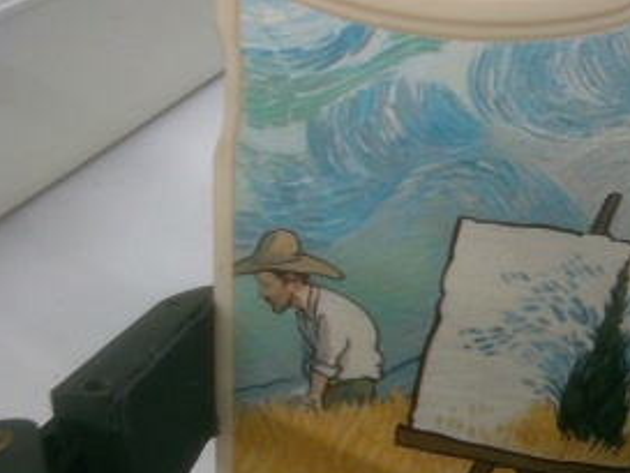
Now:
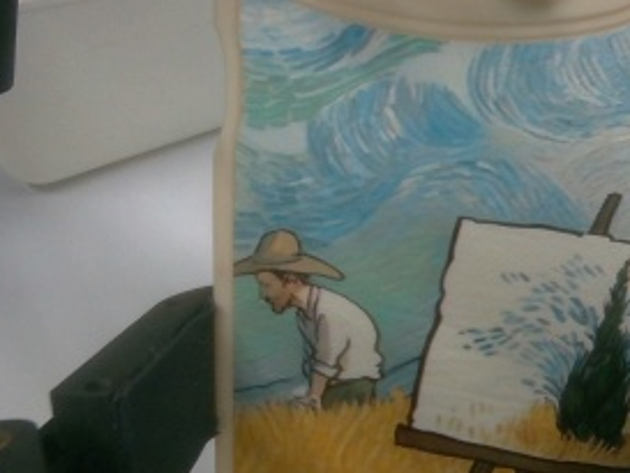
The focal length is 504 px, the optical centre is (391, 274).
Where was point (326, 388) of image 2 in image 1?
moved
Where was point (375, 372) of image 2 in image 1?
moved
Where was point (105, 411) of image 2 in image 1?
on the gripper
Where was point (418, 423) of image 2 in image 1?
moved
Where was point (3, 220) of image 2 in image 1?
out of view
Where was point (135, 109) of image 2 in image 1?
out of view
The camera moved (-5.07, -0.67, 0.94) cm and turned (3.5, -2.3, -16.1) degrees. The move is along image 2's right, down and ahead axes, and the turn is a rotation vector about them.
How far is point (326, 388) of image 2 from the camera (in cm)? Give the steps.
In image 1: it moved, so can't triangulate
Depth: about 7.8 cm
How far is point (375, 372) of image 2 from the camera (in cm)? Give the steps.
In image 1: it moved, so can't triangulate
Depth: about 7.8 cm
